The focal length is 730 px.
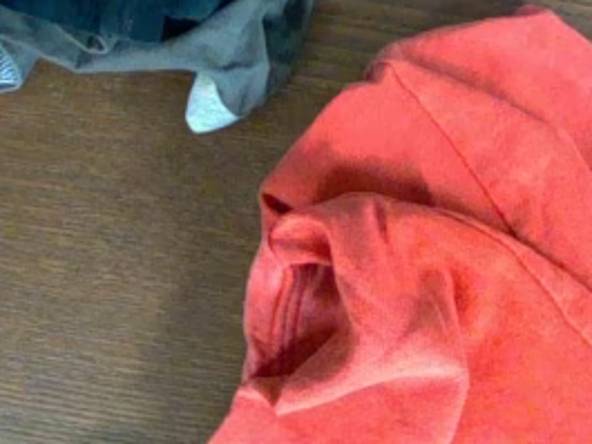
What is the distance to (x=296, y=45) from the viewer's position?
25.6cm

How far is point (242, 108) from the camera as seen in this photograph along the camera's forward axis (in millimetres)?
237

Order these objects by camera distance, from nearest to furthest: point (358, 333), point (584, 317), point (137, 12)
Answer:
point (137, 12) → point (358, 333) → point (584, 317)

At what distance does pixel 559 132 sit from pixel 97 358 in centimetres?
17.4

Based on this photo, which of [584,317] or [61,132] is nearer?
[584,317]

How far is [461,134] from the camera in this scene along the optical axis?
0.224m

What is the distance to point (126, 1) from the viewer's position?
0.575 feet

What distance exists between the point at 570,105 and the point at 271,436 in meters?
0.143

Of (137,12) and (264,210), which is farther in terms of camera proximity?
(264,210)

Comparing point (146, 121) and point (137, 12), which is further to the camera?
point (146, 121)

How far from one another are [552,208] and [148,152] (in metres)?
0.138

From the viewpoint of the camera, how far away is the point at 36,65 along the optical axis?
0.858ft

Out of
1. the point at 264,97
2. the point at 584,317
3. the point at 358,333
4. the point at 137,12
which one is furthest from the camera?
the point at 264,97

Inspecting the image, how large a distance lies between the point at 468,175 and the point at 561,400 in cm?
7.4

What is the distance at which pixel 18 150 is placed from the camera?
261 mm

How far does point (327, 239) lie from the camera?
0.685ft

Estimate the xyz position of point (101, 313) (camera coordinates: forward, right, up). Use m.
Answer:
(0.259, -0.070, -0.033)

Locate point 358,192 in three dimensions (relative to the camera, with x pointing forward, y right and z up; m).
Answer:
(0.223, 0.019, 0.009)

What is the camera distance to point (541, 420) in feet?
0.718

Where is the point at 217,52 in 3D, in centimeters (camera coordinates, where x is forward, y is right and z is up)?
(21.4, -2.3, 5.0)

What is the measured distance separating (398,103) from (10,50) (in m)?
0.130

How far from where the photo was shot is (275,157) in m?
0.260

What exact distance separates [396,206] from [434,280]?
0.079 feet
